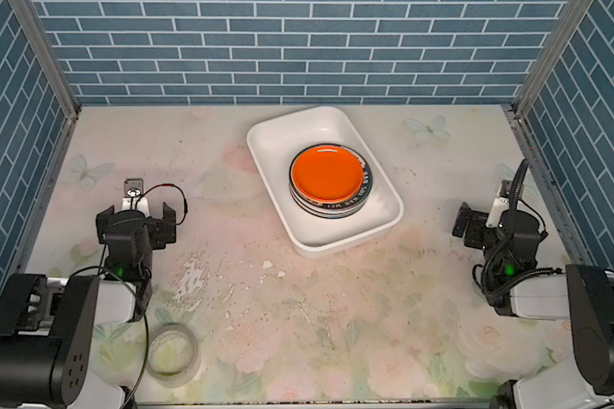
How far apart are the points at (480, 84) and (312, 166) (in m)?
0.539
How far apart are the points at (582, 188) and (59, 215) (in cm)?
115.7
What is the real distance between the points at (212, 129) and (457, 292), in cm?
68.0
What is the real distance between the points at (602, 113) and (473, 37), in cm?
31.9
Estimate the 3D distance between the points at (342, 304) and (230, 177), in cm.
38.9
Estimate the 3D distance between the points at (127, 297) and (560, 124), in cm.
103.0
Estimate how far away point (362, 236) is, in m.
0.923
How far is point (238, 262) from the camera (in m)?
0.957
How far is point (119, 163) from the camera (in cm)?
113.6
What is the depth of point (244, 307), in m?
0.902
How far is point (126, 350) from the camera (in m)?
0.850
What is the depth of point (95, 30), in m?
1.111
